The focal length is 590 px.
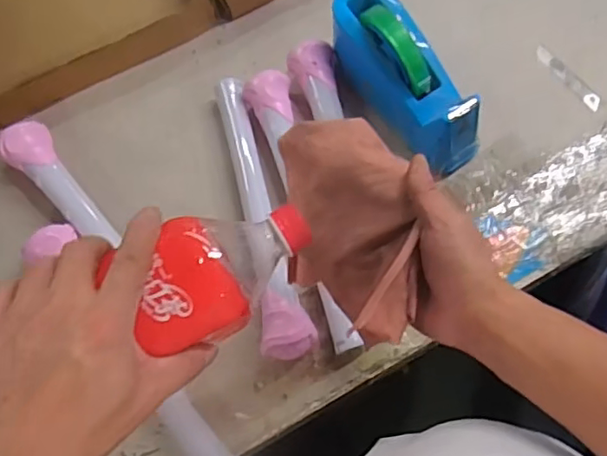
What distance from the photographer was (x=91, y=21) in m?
0.770

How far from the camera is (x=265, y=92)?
25.10 inches

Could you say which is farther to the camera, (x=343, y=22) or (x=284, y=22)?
(x=284, y=22)

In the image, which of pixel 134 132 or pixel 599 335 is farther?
pixel 134 132

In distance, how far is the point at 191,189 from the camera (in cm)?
67.8

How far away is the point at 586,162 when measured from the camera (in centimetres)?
61.2

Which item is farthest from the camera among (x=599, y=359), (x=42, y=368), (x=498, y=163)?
(x=498, y=163)

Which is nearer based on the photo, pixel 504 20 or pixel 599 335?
pixel 599 335

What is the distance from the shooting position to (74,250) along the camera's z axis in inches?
12.99

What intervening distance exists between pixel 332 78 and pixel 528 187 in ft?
0.806

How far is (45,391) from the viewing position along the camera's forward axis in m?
0.284

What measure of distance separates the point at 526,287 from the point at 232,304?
0.358 m

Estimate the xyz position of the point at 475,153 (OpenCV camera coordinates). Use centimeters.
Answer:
(18.9, -8.2, 62.9)

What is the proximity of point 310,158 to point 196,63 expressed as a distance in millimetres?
354

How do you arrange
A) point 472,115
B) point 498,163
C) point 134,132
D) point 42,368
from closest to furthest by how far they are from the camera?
point 42,368 → point 472,115 → point 498,163 → point 134,132

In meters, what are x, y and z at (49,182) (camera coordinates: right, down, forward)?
(-0.262, -0.049, 0.644)

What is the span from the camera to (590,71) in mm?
651

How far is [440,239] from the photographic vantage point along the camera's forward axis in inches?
14.23

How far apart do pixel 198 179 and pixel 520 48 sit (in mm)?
406

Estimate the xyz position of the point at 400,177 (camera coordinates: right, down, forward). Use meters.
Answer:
(0.065, -0.034, 0.391)

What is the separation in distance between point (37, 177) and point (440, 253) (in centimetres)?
46.3

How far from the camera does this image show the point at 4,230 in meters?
0.689

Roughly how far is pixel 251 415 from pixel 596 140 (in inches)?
18.20
